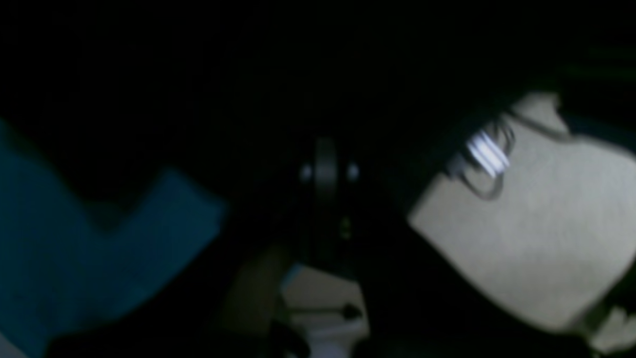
<question>What depth would a depth sensor at the camera report for pixel (123, 232) in centimetres?</question>
<answer>The camera is 14.3 cm from pixel (123, 232).</answer>
<question>Say the depth of pixel (209, 235). In centimetres, please.</question>
<answer>14.1 cm.</answer>
<question>Which is the far one, pixel (571, 205) or pixel (45, 229)?</question>
<answer>I think pixel (571, 205).</answer>
<question>How far is pixel (420, 185) from me, looking through this camera in centimetres?</question>
<answer>Pixel (420, 185) sits about 12.7 cm away.</answer>
<question>From this vantage point, how far off is pixel (219, 221) in centimetres?</question>
<answer>Close to 13.8 cm.</answer>
